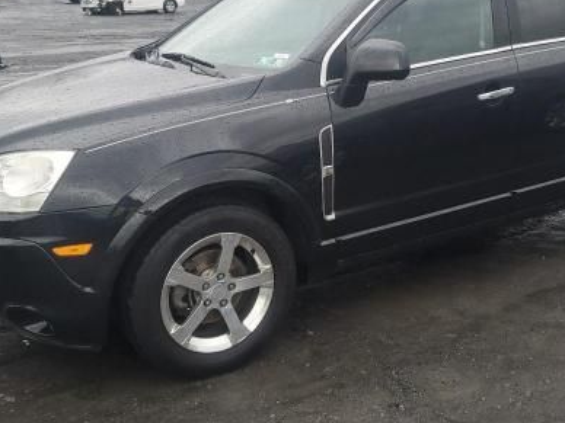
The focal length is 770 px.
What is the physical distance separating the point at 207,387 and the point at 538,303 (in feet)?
6.42

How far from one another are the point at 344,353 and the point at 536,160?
162 cm

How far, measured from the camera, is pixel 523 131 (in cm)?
419

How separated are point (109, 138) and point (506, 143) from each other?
2166 mm

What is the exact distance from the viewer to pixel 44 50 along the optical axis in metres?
19.0

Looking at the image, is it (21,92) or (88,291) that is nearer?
(88,291)

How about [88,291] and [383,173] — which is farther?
[383,173]

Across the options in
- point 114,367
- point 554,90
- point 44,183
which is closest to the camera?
point 44,183

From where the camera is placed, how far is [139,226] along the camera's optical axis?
3094mm

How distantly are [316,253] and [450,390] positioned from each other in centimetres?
87

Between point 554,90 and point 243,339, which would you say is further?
point 554,90

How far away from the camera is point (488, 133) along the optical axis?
4.06m

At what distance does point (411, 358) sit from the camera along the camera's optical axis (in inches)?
144

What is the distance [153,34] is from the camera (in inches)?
951

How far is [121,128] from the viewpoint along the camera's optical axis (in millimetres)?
3195

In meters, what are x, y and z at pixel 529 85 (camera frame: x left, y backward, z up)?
(-1.36, -4.15, 0.70)

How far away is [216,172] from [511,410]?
5.23 feet

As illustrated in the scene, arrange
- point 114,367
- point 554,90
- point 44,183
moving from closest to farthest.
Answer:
point 44,183 < point 114,367 < point 554,90

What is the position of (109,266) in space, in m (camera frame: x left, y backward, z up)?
(0.69, -3.09, -0.22)

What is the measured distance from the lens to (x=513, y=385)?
3.42 m

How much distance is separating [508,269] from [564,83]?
1.19m

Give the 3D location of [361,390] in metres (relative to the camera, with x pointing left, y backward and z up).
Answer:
(-0.35, -3.38, -0.78)

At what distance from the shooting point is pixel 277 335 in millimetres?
3896
